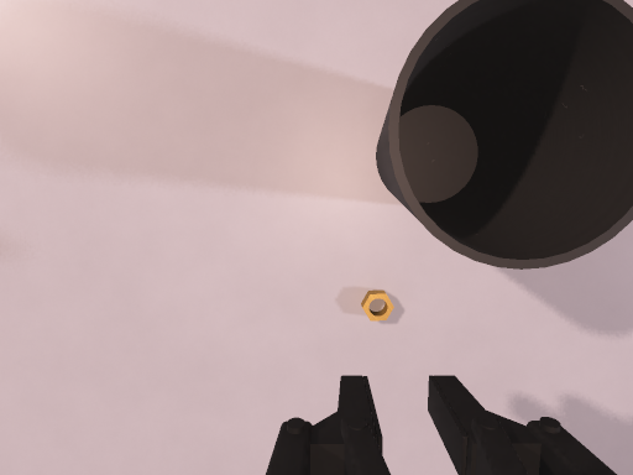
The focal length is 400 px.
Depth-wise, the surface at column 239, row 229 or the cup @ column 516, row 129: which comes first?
the cup @ column 516, row 129
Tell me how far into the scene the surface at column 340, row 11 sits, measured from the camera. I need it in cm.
21.8 cm
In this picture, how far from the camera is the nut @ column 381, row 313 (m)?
0.235 m
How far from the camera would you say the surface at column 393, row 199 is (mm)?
231 mm
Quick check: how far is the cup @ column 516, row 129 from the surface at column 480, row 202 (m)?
0.037 m
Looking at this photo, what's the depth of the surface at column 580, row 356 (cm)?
24.4 cm
